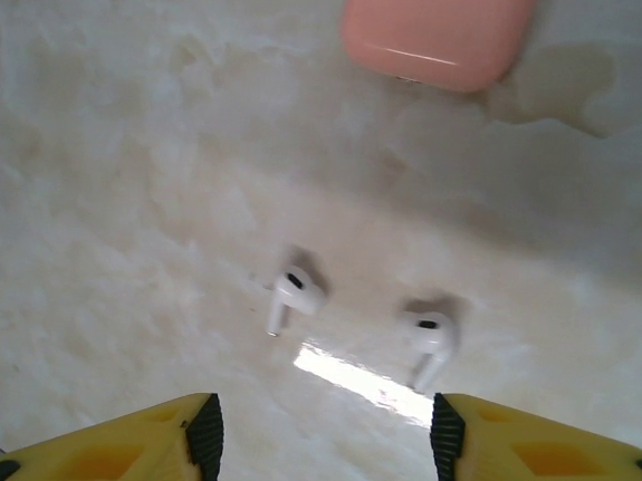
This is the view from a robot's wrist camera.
Along the camera's viewing axis, the point at (565, 151) is 6 inches out.
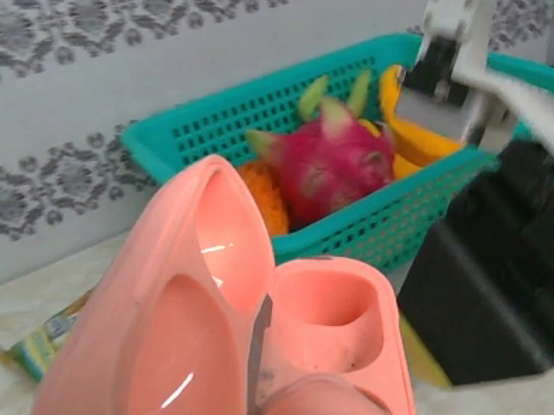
Along the camera's viewing axis, the point at (303, 65) is 23 inches out.
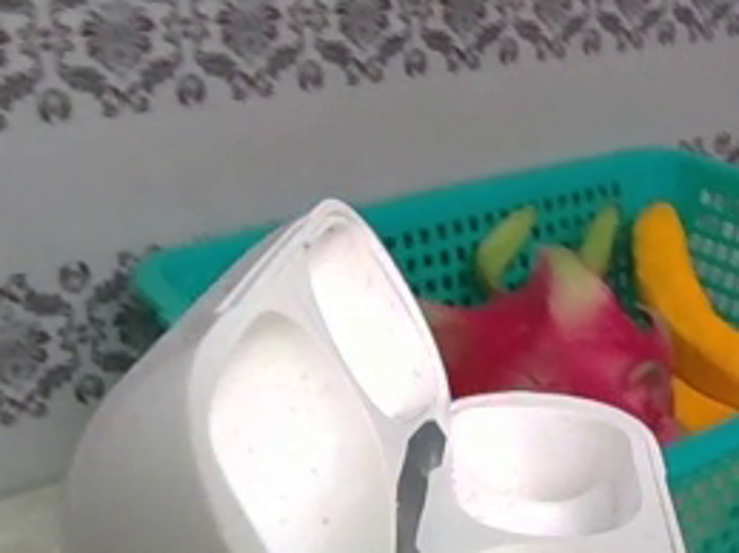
Along the camera's viewing axis, the point at (586, 326) is 18 inches out.
